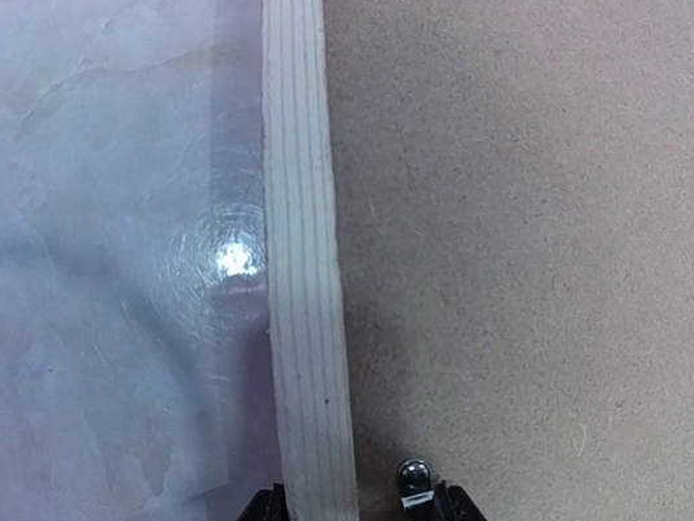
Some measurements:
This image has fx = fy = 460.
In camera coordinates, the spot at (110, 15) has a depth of 0.108 meters.
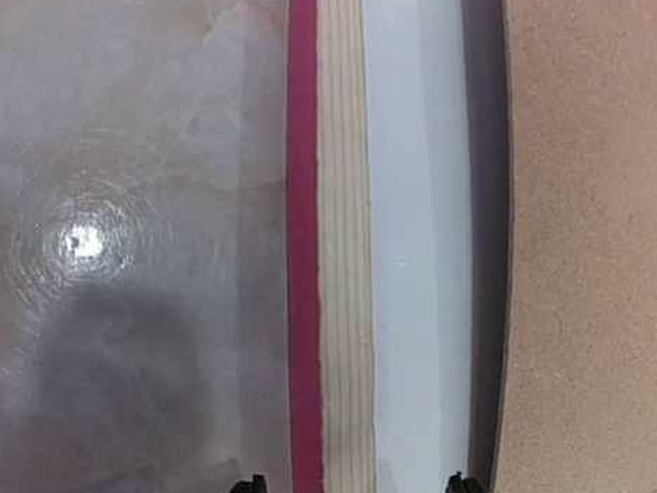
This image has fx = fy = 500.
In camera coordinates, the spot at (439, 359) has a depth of 0.146 meters.
